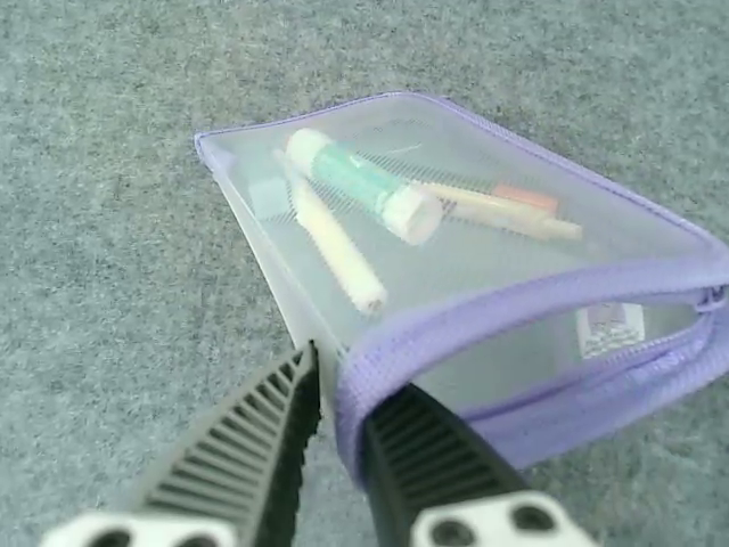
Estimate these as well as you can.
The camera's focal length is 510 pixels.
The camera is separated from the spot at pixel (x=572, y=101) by 29.7 centimeters.
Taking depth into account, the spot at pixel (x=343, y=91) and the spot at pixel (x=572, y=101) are 13.2 centimeters apart.
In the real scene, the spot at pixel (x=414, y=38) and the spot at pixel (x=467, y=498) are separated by 28.0 centimeters, point to point.
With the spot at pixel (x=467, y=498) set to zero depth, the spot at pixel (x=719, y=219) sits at 20.4 centimeters.
